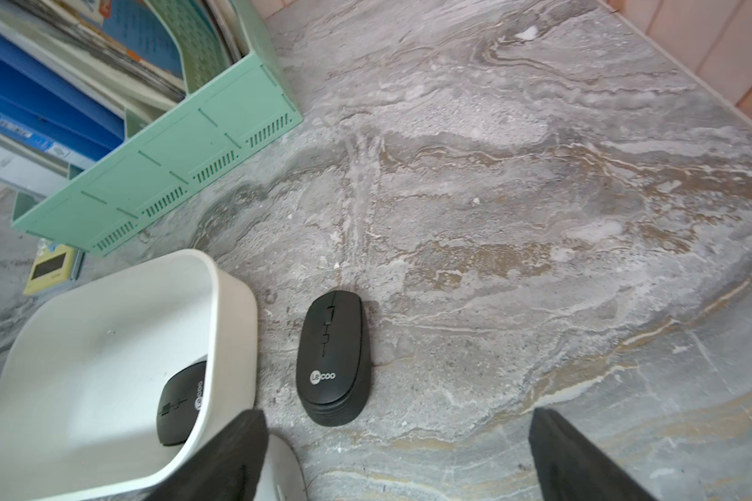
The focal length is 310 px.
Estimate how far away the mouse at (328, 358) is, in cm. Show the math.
Physical size ≈ 6.0 cm
Edges: (297, 358), (370, 358)
Size in the image = 370 - 297 = 73 px
Depth = focal length × physical size / size in the image = 310 × 6.0 / 73 = 25.5 cm
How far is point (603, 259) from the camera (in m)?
0.233
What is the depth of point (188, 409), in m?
0.265
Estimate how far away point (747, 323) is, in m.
0.194
